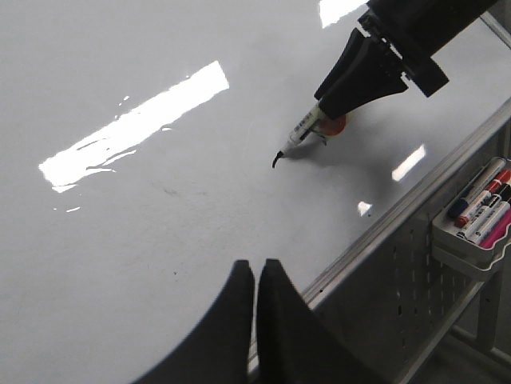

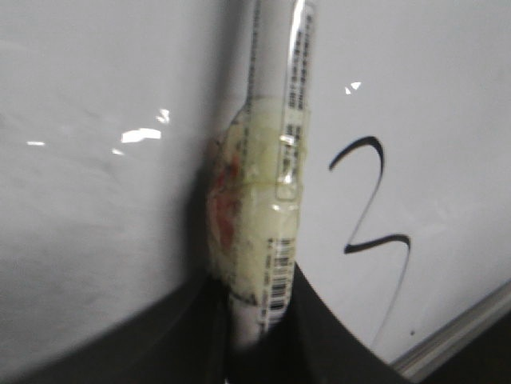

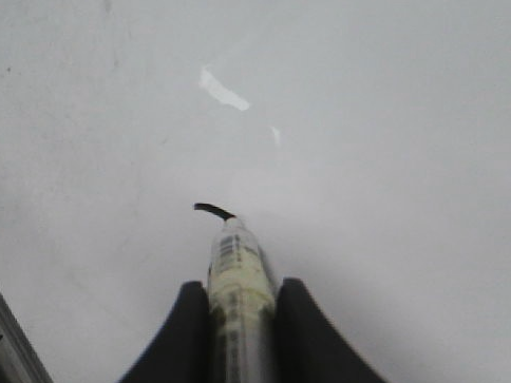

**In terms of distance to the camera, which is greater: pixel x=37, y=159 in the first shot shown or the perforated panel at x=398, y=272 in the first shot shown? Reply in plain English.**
It's the perforated panel at x=398, y=272 in the first shot shown.

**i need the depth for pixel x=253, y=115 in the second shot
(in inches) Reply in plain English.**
It's about 3.1 inches away.

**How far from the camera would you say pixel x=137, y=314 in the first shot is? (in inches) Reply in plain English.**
That's 12.2 inches.

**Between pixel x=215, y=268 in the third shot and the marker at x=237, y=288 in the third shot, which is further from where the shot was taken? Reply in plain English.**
Pixel x=215, y=268 in the third shot is more distant.

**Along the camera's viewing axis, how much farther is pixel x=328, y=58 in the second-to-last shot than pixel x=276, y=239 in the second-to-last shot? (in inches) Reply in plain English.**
Pixel x=328, y=58 in the second-to-last shot sits 1.8 inches further back.

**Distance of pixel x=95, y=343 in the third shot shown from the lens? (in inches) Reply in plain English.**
It's roughly 8.0 inches from the lens.

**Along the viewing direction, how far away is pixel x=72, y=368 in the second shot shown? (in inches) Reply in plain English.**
It's 4.1 inches away.

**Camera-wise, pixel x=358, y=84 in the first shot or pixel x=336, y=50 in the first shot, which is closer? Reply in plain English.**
The nearer one is pixel x=358, y=84 in the first shot.

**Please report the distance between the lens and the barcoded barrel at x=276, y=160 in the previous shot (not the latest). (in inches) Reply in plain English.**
I'd estimate 3.0 inches.

